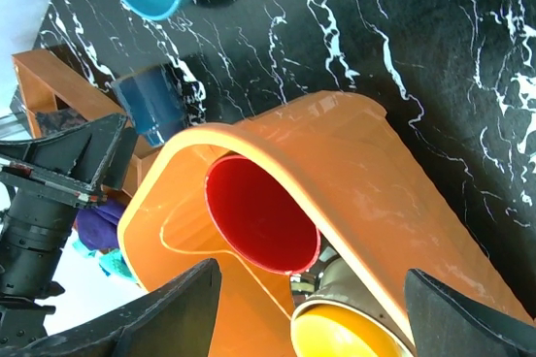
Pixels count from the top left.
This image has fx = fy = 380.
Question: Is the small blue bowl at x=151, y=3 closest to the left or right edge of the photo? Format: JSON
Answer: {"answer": "left"}

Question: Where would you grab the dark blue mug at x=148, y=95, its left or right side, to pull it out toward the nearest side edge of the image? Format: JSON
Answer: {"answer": "left"}

